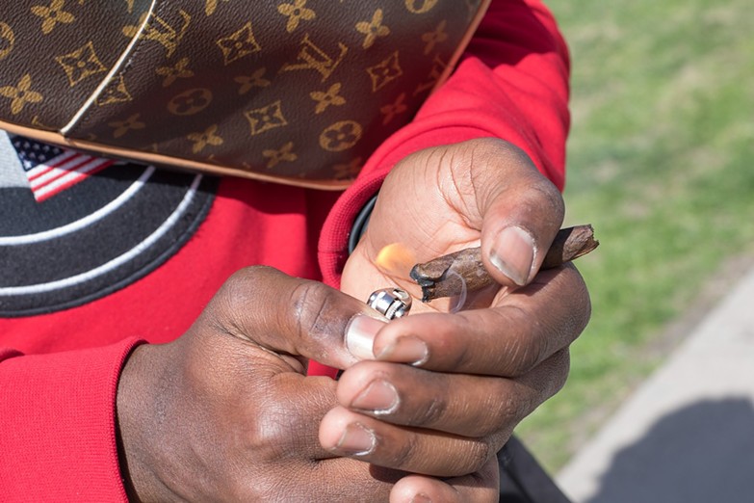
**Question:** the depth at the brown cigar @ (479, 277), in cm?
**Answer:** Roughly 49.8 cm

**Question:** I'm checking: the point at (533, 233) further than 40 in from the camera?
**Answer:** No

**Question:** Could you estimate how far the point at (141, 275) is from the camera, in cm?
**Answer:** Roughly 57.1 cm

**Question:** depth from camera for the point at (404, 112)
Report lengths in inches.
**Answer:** Roughly 23.6 in

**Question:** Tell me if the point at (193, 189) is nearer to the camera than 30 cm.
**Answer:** No

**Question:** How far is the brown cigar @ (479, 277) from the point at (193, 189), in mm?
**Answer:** Roughly 152 mm

